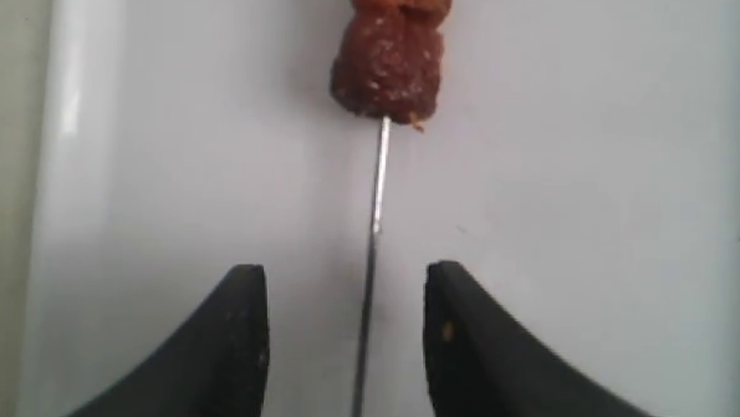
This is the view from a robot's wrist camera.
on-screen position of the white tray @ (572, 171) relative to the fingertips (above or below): above
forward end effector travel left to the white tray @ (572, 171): 0.7 inches
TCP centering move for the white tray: 1.9 inches right, 0.8 inches up
